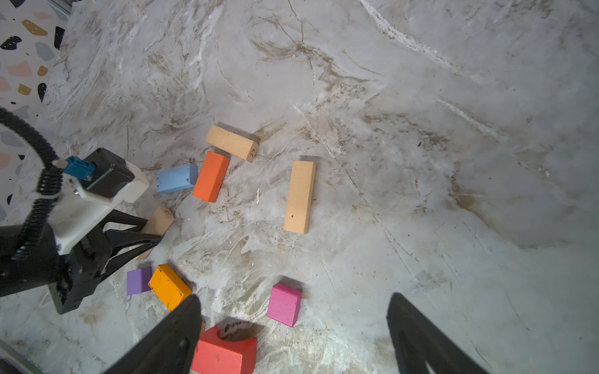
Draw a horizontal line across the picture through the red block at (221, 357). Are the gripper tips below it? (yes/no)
No.
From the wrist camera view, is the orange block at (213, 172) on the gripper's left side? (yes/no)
Yes
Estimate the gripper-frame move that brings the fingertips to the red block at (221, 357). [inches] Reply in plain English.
Using the gripper's own axes, the move from the fingertips to the red block at (221, 357) is 2.8 inches to the left, 6.1 inches down and 2.2 inches forward.
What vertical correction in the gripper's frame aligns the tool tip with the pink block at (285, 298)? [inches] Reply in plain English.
The up/down offset of the pink block at (285, 298) from the tool axis, in the gripper frame, is 4.2 inches down.
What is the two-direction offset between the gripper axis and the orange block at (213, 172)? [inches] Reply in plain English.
To line the gripper up with the orange block at (213, 172) in its own frame, it should move 4.1 inches to the left and 0.9 inches down.
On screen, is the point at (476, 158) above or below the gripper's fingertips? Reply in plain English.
In the frame, the point at (476, 158) is above the gripper's fingertips.
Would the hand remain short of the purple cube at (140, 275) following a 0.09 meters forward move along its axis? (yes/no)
Yes
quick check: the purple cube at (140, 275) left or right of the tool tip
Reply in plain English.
Relative to the gripper, the purple cube at (140, 275) is on the left.
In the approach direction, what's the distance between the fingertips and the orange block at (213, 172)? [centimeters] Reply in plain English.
Ignoring sideways offset, the orange block at (213, 172) is ahead of the fingertips along the gripper's axis by 19.5 centimeters.
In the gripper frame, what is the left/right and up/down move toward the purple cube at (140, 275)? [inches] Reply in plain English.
The in-plane displacement from the gripper axis to the purple cube at (140, 275) amounts to 8.2 inches to the left and 5.7 inches down.
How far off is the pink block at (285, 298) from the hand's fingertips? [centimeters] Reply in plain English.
From the fingertips, the distance to the pink block at (285, 298) comes to 13.5 centimeters.
